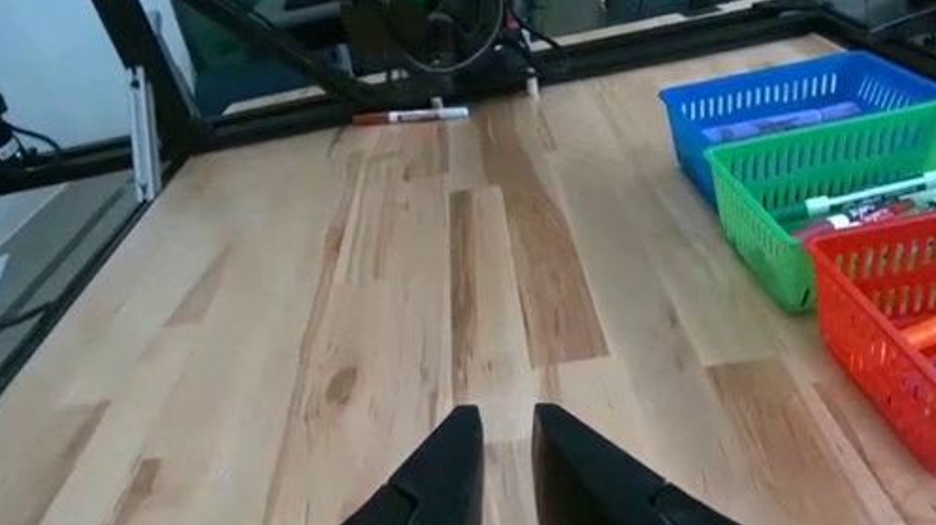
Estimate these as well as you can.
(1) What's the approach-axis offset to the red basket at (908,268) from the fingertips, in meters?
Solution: About 0.190 m, forward only.
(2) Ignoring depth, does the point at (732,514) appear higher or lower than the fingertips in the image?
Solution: In the image, the point at (732,514) appears lower than the fingertips.
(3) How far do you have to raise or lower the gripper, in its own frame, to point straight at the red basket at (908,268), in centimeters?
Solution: Move 2.1 cm down.
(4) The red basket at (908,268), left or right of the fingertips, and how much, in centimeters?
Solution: I'd say 20.8 cm right.
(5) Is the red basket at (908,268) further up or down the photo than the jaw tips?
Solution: The red basket at (908,268) is further up in the photo.
